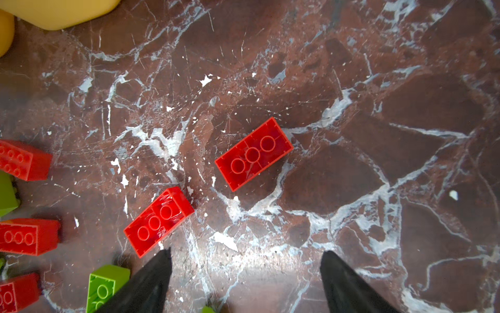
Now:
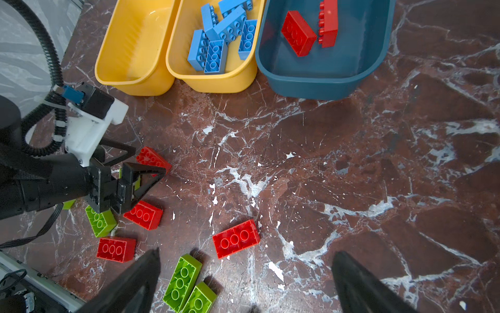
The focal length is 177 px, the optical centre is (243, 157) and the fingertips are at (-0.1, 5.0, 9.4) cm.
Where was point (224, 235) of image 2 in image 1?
[139, 223]
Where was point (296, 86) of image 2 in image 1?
out of view
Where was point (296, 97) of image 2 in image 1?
out of view
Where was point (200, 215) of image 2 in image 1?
[110, 208]
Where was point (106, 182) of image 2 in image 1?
out of view
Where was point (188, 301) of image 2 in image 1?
out of view
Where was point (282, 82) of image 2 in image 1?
out of view
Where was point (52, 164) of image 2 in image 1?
out of view
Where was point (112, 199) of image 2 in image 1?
out of view
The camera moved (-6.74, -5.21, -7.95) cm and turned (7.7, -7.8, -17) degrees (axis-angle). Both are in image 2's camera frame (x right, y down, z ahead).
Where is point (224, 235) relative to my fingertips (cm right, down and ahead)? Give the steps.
Match in image 1: (139, 223)
Lens distortion: small
With the camera's turn undone = (139, 223) rotated by (-7.7, 7.8, 17) degrees = (148, 215)
Disparity in x = 148 - 224 = -76 px
Pixels from centre = 148 - 243 = -95 px
Depth = (focal length * move right - pixels from centre * move ahead) / disparity = (177 * (-6.74) - (-95) * (-7.95)) / (-76) = (-1192.98 - 755.25) / (-76) = -1948.23 / (-76) = 25.6 cm
Right of the camera ≈ -2.8 cm
Down from the camera ≈ 10.6 cm
From the fingertips = (right, down, depth) - fingertips = (-2.8, 10.6, 25.6) - (-0.1, 5.0, 9.4) = (-2.7, 5.6, 16.2) cm
If I closed now, would that point be between the fingertips? no
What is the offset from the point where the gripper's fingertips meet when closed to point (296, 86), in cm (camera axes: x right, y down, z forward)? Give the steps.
Match in image 1: out of view, so can't triangulate
Estimated depth ≈ 24.9 cm
Right of the camera ≈ 7.5 cm
Down from the camera ≈ -9.4 cm
From the fingertips = (right, down, depth) - fingertips = (7.5, -9.4, 24.9) - (-0.1, 5.0, 9.4) = (7.6, -14.4, 15.5) cm
If I closed now, would that point be between the fingertips? no
